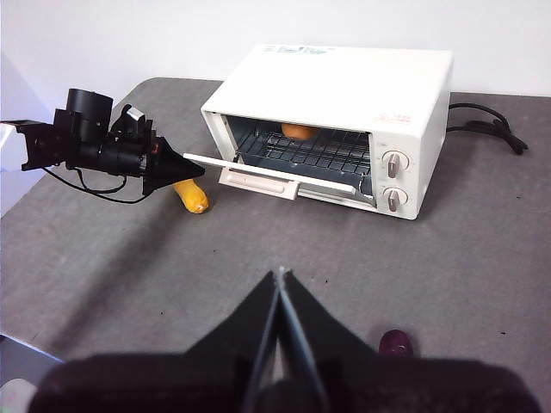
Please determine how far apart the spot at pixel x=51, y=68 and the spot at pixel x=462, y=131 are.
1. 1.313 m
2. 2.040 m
1. 1.313 m
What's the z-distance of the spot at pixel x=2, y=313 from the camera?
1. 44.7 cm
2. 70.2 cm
2. 70.2 cm
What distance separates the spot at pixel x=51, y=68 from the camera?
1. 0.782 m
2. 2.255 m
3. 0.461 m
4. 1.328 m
4. 1.328 m
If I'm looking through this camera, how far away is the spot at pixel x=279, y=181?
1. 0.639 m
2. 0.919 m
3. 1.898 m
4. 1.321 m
1. 0.639 m
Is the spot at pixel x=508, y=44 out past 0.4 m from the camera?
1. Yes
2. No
1. Yes
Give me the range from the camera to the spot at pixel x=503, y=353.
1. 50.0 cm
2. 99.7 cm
1. 50.0 cm
